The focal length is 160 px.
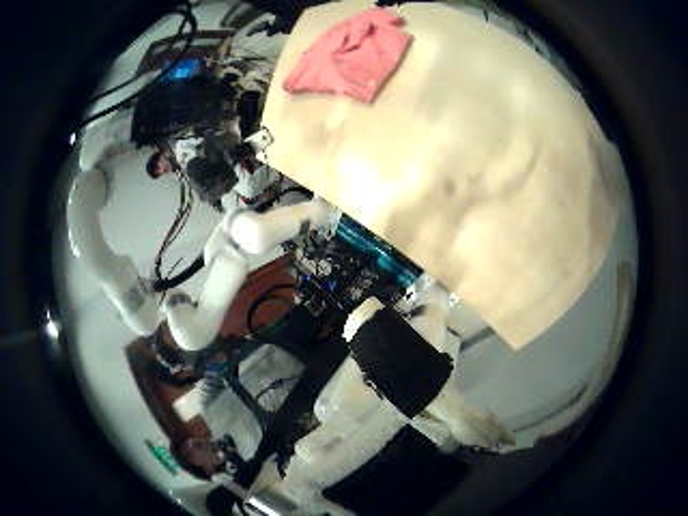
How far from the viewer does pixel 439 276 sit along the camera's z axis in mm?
379

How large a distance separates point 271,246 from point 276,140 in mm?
444

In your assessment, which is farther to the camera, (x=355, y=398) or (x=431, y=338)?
(x=431, y=338)

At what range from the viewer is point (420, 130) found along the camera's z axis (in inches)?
10.77

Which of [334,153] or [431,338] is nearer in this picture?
[431,338]

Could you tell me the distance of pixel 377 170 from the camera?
374 mm

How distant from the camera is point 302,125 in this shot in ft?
1.417

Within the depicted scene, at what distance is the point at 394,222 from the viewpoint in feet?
1.318

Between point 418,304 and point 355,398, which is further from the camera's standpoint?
point 418,304

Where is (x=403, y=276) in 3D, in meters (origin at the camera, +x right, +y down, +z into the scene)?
(0.205, 0.074, 0.499)

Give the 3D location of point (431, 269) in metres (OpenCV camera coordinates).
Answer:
(0.240, 0.043, 0.388)

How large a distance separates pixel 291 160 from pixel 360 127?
28.2 centimetres

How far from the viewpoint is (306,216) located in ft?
1.529

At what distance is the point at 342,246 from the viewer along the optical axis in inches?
23.78

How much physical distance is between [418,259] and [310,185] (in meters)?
0.404

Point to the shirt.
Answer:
(351, 54)

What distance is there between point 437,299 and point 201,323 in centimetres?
60.6

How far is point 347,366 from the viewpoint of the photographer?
245 millimetres
